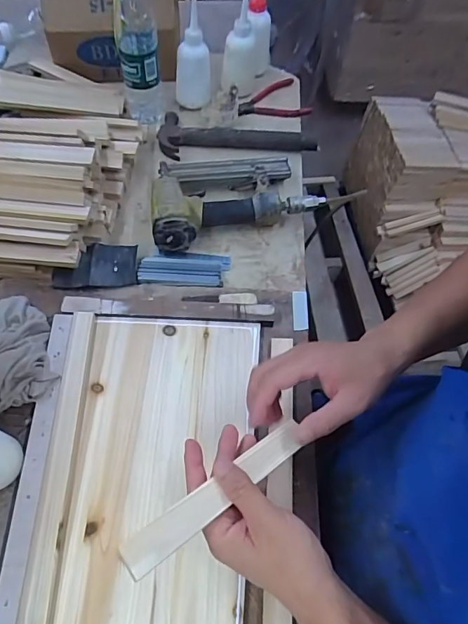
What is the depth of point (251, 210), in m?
0.613
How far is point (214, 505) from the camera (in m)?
0.342
